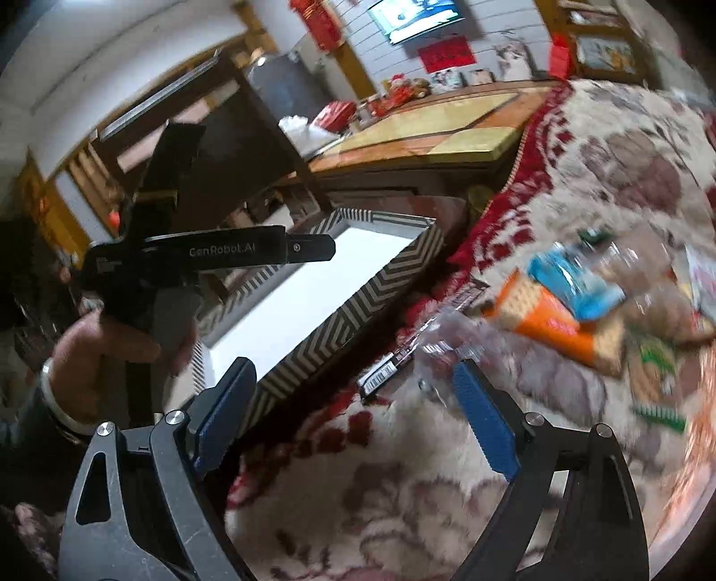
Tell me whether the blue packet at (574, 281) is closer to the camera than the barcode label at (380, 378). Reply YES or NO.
YES
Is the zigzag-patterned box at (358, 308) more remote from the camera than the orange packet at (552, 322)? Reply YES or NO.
YES
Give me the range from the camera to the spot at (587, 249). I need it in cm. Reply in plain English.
Estimated at 17.0 centimetres.
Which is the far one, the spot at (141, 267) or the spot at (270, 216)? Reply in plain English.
The spot at (270, 216), it's more distant.
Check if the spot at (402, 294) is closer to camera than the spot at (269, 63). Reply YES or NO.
YES
